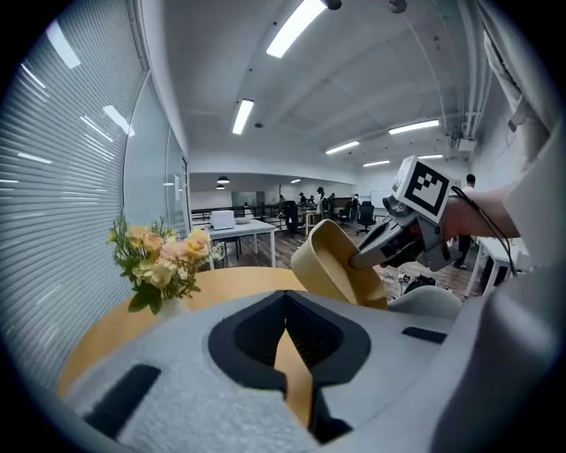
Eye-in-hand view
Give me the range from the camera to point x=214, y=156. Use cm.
Estimated at 353.3 centimetres.
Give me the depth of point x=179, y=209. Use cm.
Point x=179, y=209 sits about 227.2 centimetres away.
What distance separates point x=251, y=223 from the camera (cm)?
Around 235.7 centimetres.
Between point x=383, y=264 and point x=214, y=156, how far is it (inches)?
Around 180.3 inches, point to point.
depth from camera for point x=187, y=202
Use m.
Looks like 3.319 metres.
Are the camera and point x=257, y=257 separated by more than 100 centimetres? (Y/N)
Y.
